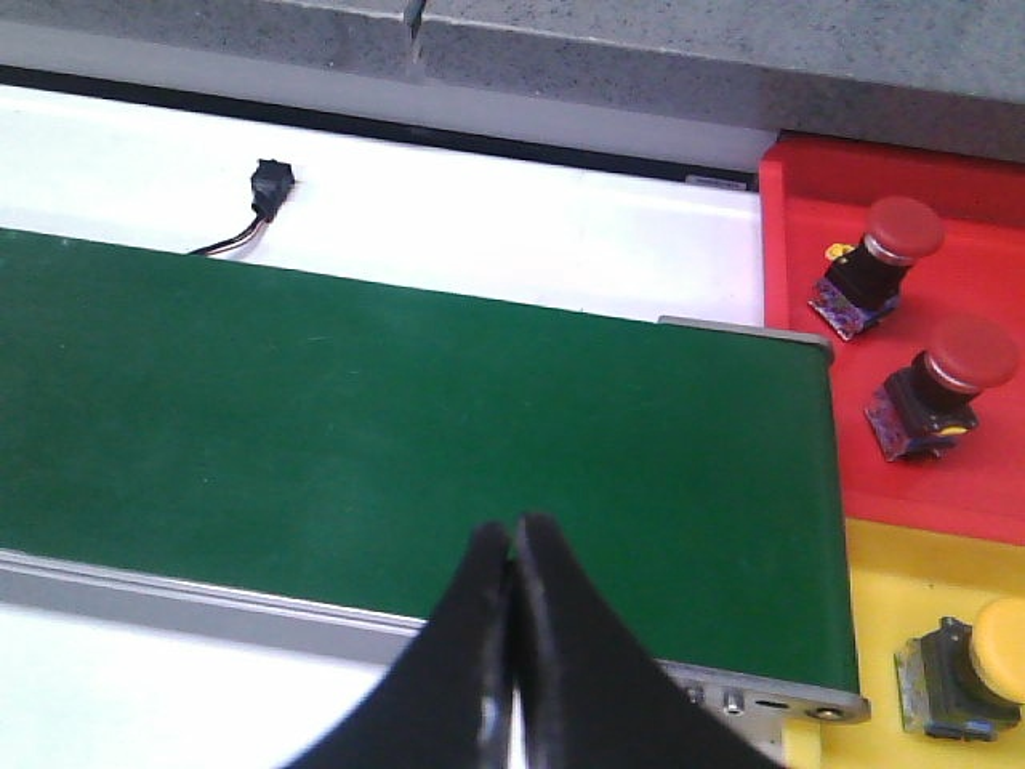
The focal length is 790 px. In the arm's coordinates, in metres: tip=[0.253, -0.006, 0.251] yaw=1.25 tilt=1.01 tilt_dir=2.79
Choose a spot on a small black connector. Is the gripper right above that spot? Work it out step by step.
Small black connector: pixel (273, 180)
Going straight down, the gripper lands: below the picture
Gap right in the picture ≈ -0.137 m
Gap up in the picture ≈ 0.338 m
Picture right, in the arm's axes = (cos(yaw), sin(yaw)) = (cos(1.25), sin(1.25)) = (0.315, 0.949)
Picture up, in the arm's axes = (-sin(yaw), cos(yaw)) = (-0.949, 0.315)
Move = gap right × picture right + gap up × picture up = -0.137 × (0.315, 0.949) + 0.338 × (-0.949, 0.315) = (-0.364, -0.024) m
New position = tip + move = (0.253, -0.006) + (-0.364, -0.024) = (-0.111, -0.030) m
Distance to move = √((-0.364)² + (-0.024)²) = 0.365 m
Lined up (within 0.02 m)? 0.365 ≥ 0.02, so no
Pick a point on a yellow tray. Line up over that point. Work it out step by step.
Yellow tray: pixel (916, 577)
Going straight down, the gripper lands: below the picture
Gap right in the picture ≈ 0.191 m
Gap up in the picture ≈ 0.097 m
Picture right, in the arm's axes = (cos(yaw), sin(yaw)) = (cos(1.25), sin(1.25)) = (0.315, 0.949)
Picture up, in the arm's axes = (-sin(yaw), cos(yaw)) = (-0.949, 0.315)
Move = gap right × picture right + gap up × picture up = 0.191 × (0.315, 0.949) + 0.097 × (-0.949, 0.315) = (-0.032, 0.212) m
New position = tip + move = (0.253, -0.006) + (-0.032, 0.212) = (0.221, 0.206) m
Distance to move = √((-0.032)² + 0.212²) = 0.214 m
Lined up before moving (within 0.02 m)? 0.214 ≥ 0.02, so no
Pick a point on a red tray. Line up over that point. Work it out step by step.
Red tray: pixel (820, 183)
Going straight down, the gripper lands: below the picture
Gap right in the picture ≈ 0.199 m
Gap up in the picture ≈ 0.340 m
Picture right, in the arm's axes = (cos(yaw), sin(yaw)) = (cos(1.25), sin(1.25)) = (0.315, 0.949)
Picture up, in the arm's axes = (-sin(yaw), cos(yaw)) = (-0.949, 0.315)
Move = gap right × picture right + gap up × picture up = 0.199 × (0.315, 0.949) + 0.340 × (-0.949, 0.315) = (-0.260, 0.296) m
New position = tip + move = (0.253, -0.006) + (-0.260, 0.296) = (-0.007, 0.290) m
Distance to move = √((-0.260)² + 0.296²) = 0.394 m
Lined up before moving (within 0.02 m)? 0.394 ≥ 0.02, so no
